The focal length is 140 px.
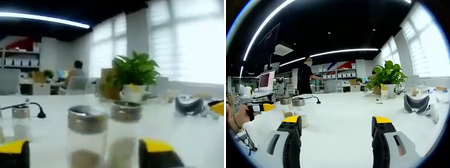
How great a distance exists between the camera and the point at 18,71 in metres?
1.428

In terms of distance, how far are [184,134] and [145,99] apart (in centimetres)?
75.9

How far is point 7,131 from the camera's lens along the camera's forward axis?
275 mm

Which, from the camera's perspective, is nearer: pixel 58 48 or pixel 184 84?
pixel 184 84

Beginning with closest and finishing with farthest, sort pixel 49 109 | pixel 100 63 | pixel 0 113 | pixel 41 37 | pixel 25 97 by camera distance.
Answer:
pixel 0 113
pixel 49 109
pixel 25 97
pixel 100 63
pixel 41 37

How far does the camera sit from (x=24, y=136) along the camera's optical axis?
0.800ft

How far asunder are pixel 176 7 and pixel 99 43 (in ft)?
8.488

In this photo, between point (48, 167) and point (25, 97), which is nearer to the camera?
point (48, 167)

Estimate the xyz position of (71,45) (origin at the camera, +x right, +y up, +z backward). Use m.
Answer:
(-1.747, 1.747, -5.565)

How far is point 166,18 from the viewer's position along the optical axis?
7.607ft

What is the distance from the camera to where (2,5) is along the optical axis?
6.684 feet

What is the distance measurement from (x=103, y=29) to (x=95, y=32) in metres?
0.460

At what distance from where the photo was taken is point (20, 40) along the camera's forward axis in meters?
4.058

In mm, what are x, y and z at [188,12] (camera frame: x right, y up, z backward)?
(1505, 1279, -1926)

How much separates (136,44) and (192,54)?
1331 mm

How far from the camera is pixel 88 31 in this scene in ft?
14.920

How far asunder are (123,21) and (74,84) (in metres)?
2.094

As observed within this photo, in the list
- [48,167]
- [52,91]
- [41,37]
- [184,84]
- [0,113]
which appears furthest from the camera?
[41,37]

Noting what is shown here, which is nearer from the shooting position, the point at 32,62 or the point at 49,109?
the point at 49,109

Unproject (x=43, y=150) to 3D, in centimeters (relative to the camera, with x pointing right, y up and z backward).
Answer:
(-14.4, -14.9, -23.8)

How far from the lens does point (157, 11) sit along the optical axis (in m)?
2.437

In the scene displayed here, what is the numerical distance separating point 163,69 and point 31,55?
4.457 meters

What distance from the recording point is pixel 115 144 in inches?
8.26
